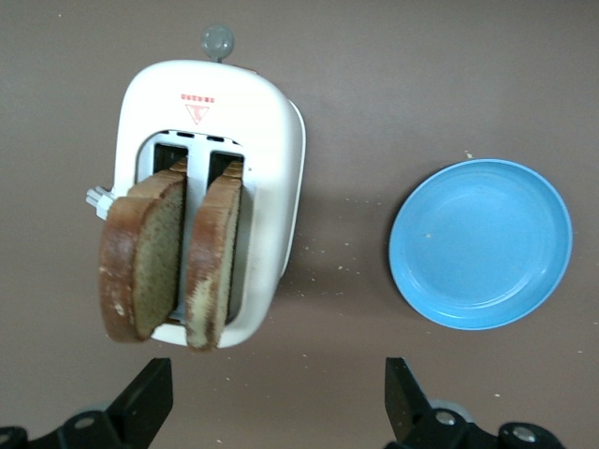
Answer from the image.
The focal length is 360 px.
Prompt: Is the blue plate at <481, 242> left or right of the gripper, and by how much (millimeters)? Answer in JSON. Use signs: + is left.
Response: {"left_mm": -217}

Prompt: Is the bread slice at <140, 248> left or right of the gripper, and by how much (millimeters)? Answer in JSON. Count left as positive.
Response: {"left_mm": 83}

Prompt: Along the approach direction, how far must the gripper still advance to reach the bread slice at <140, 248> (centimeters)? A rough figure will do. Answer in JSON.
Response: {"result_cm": 5}

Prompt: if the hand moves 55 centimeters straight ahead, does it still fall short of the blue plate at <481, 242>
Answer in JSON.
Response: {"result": false}

